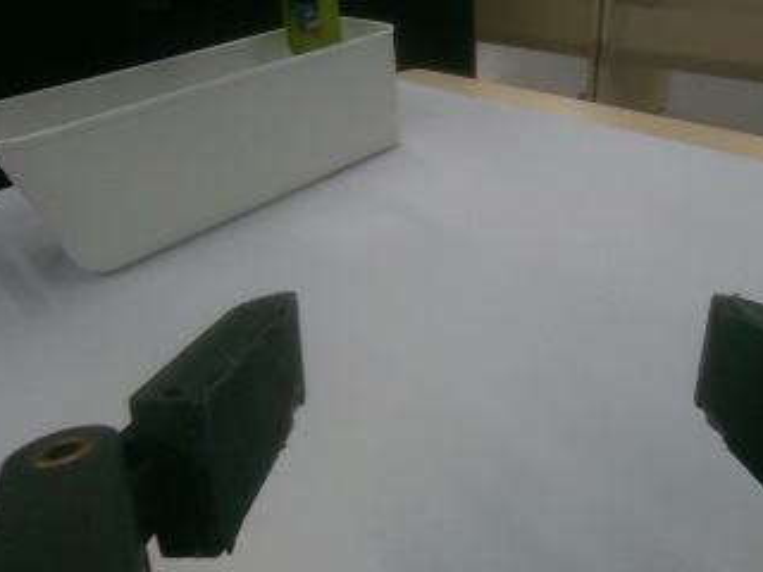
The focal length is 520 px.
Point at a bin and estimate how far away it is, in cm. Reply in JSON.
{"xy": [199, 144], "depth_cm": 33.1}
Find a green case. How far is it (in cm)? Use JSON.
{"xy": [311, 25], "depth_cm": 39.9}
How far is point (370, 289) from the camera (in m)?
0.30
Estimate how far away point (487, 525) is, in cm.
18.5
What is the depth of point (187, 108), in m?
0.32
